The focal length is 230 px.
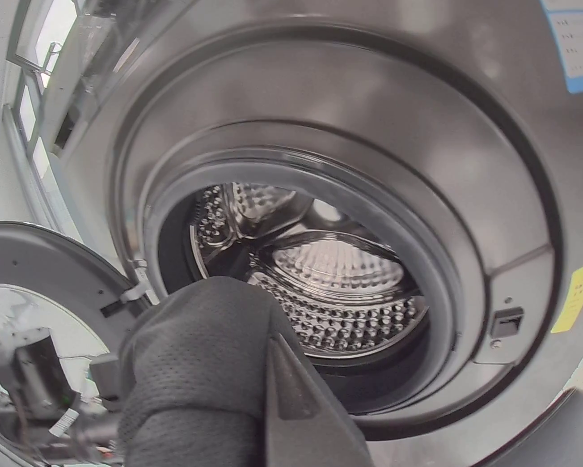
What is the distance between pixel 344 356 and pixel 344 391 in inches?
2.20

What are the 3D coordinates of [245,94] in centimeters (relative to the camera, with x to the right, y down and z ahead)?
(-2.5, -8.0, 11.8)

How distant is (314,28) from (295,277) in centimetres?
51.2

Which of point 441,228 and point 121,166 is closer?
point 441,228

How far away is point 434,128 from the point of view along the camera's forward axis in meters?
0.097

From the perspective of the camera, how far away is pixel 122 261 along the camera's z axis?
28.2cm

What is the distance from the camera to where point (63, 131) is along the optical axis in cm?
19.4

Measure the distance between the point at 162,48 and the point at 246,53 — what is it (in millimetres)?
66

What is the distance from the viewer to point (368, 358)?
0.930 feet

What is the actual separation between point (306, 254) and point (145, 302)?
1.128ft

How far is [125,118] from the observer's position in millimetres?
153

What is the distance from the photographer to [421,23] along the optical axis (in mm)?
72

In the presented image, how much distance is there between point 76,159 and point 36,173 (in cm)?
386.1

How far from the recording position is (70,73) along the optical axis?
5.62 inches

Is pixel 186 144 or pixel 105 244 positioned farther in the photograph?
pixel 105 244

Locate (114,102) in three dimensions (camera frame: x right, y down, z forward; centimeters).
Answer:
(-15.1, -11.4, 14.5)

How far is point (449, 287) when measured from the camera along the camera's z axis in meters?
0.131

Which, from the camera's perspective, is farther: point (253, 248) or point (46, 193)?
point (46, 193)

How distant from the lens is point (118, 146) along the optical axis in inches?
6.84

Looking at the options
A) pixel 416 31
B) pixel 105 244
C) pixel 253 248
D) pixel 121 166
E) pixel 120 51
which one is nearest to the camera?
pixel 416 31

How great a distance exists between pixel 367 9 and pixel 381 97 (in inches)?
1.65

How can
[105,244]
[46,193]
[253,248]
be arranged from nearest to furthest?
1. [105,244]
2. [253,248]
3. [46,193]

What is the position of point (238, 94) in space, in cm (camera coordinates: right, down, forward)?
(-2.9, -8.2, 12.0)
